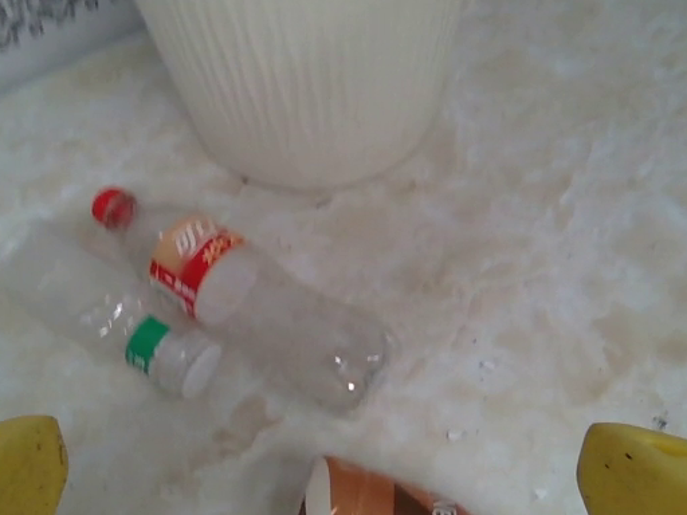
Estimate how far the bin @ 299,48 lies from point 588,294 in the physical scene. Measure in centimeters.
24.8
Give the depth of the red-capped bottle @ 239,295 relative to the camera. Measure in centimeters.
35.6
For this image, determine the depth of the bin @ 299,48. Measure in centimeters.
30.1
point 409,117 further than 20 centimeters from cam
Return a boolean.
True
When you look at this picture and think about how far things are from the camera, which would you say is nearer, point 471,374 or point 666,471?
point 666,471
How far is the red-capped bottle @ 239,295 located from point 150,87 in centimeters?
26.7
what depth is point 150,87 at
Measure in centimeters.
50.2
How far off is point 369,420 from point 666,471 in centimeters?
26.4
